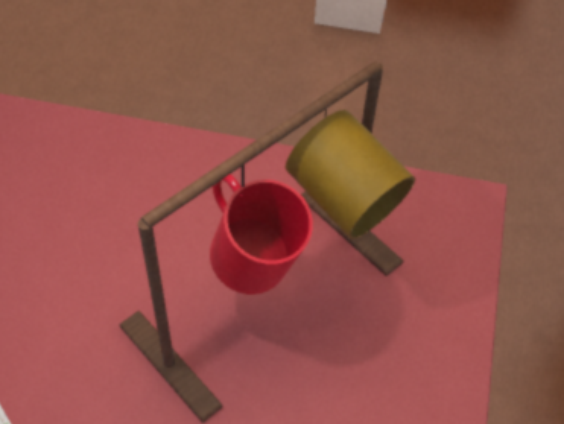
[request] Which of these is closer to the viewer: point (386, 265) or point (278, 207)?
[reply] point (278, 207)
[request] how far away is point (278, 207) from the mug at (260, 231)
[reply] 57 mm
[request] What's the length of the vector from point (478, 380) to point (386, 265)?
[reply] 176 mm
[request] Point (253, 306) is how far from point (163, 333)?
[reply] 164 mm
[request] depth of point (253, 306)
[reply] 1079 mm
